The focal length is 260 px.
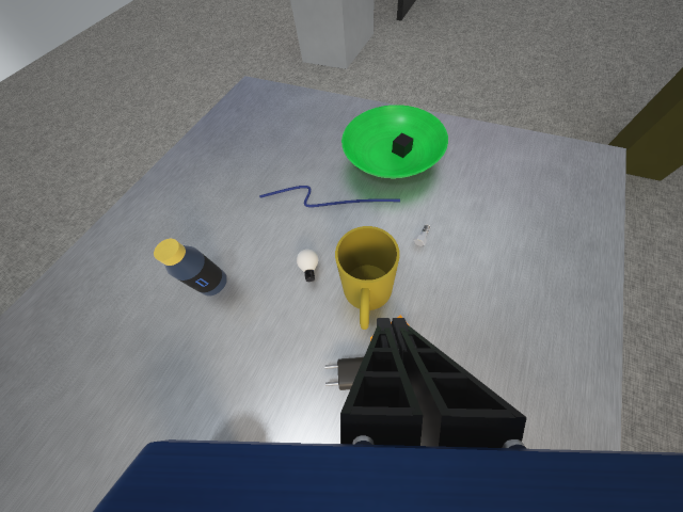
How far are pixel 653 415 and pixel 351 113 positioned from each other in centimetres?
150.0

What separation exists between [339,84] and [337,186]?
6.833ft

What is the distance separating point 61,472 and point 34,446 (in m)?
0.05

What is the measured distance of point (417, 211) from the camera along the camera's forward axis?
42.6 centimetres

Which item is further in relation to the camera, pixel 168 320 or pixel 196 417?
pixel 168 320

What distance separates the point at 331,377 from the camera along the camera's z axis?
0.33 meters

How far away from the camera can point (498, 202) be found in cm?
42.0

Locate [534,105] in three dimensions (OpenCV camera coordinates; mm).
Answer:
(1323, -1037, 1796)

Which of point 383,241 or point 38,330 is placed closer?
point 383,241

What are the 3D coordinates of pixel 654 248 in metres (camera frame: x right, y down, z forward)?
(1.505, -0.038, 1.257)

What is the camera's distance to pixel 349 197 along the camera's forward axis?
1.485 feet

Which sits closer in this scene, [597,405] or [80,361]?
[597,405]

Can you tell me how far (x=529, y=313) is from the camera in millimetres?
337

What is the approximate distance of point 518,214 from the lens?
0.41m

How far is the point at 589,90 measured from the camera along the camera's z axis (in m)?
1.81

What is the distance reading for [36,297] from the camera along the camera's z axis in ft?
1.38

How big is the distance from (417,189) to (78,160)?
106.30 inches
